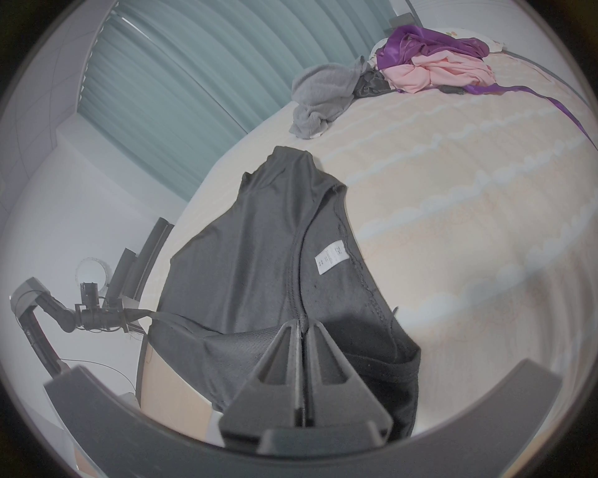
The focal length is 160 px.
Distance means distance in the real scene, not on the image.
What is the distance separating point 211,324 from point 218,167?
1.079 meters

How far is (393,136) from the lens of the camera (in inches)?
6.91

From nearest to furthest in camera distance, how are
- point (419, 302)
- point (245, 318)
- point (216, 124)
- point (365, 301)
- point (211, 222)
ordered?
point (419, 302) → point (365, 301) → point (245, 318) → point (211, 222) → point (216, 124)

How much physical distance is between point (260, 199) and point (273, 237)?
0.105m

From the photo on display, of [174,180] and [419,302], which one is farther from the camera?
[174,180]

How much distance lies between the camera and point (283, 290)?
153 mm

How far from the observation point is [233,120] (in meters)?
1.278

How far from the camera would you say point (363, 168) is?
0.585 feet

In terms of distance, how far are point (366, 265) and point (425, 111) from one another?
0.254 metres

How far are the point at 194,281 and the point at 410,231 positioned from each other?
1.188 feet

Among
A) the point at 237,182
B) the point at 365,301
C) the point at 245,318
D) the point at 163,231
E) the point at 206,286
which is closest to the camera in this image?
the point at 365,301

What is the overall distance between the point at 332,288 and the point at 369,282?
1.18 inches

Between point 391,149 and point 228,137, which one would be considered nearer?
point 391,149

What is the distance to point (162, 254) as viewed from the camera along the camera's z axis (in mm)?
742

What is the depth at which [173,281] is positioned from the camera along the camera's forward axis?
0.383m

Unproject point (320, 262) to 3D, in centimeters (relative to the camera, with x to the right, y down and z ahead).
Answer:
(2.0, 2.1, 14.7)

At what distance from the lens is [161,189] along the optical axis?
6.356 feet

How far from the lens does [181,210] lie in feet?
7.156

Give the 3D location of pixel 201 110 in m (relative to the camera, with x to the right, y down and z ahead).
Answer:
(-0.954, -1.261, 1.163)

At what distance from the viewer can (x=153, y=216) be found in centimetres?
181.8

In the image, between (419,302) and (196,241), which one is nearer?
(419,302)

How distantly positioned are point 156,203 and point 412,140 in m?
2.821

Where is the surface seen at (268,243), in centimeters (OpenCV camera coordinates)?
(-3.7, 0.5, 20.1)
